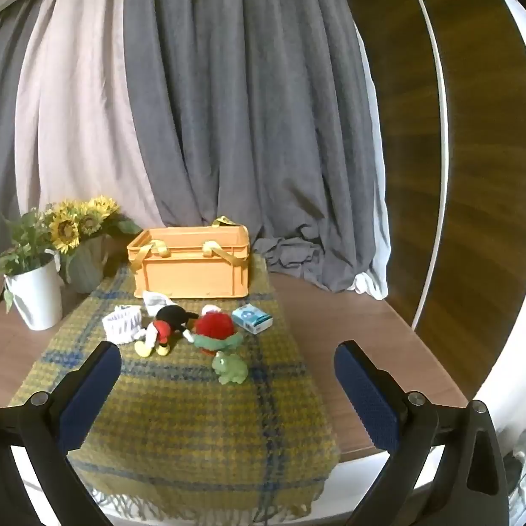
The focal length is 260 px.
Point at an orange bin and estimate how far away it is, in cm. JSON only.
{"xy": [176, 262], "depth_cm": 61.6}
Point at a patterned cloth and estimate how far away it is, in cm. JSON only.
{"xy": [176, 444], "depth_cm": 28.2}
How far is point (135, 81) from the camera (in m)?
0.619
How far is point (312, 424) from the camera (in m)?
0.303
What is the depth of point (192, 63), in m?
0.567
